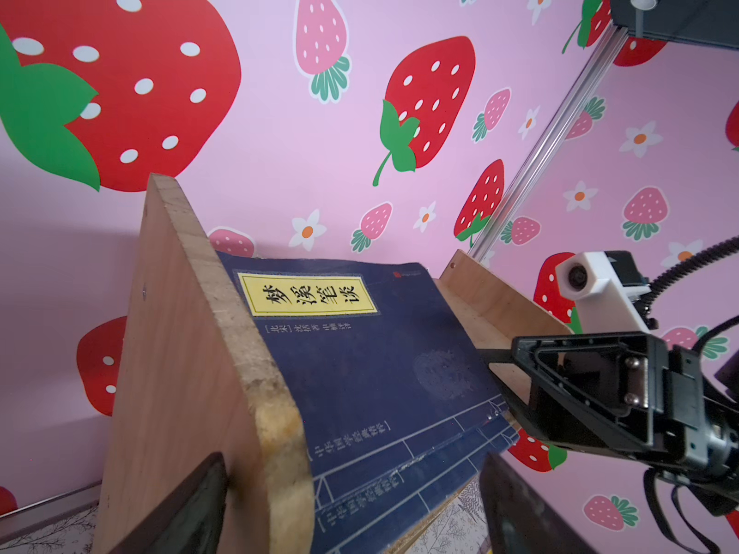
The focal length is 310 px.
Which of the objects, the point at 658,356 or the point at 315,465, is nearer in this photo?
the point at 315,465

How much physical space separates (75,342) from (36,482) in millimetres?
219

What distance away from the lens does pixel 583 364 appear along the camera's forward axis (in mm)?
222

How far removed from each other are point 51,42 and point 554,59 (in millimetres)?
742

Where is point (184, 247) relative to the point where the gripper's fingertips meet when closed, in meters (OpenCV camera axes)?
(-0.078, -0.067, 0.045)

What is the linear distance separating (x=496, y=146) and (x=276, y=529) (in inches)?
28.26

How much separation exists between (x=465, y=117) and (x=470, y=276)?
0.899 feet

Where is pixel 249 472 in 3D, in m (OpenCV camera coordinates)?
(-0.034, 0.052, 0.084)

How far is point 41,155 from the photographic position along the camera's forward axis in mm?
237

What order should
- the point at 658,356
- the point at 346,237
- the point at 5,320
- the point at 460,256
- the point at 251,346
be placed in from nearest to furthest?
the point at 251,346 → the point at 658,356 → the point at 5,320 → the point at 460,256 → the point at 346,237

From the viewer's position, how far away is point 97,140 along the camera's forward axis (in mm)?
255

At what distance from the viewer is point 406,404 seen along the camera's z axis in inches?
7.19

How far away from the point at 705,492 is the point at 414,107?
472 mm

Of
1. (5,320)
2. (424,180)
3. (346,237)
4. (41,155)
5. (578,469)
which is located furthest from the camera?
(578,469)

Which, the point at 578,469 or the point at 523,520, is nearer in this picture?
the point at 523,520

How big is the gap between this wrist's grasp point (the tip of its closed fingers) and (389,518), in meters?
0.066

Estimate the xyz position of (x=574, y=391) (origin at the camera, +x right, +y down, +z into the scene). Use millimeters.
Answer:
(124, 66, 191)

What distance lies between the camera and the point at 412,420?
177 mm

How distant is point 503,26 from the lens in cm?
49.1

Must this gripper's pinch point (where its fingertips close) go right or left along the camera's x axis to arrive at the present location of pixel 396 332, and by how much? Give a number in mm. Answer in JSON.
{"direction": "right", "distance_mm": 23}

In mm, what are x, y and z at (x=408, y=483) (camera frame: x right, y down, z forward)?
(19, 96, 151)

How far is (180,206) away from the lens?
0.538 ft

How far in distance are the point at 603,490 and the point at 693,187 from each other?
1.971ft

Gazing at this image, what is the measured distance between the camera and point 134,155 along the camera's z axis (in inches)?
10.90

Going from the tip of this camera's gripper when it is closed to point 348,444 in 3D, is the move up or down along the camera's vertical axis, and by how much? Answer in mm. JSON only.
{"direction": "down", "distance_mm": 23}

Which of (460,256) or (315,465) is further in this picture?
(460,256)

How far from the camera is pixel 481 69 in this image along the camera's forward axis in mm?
509
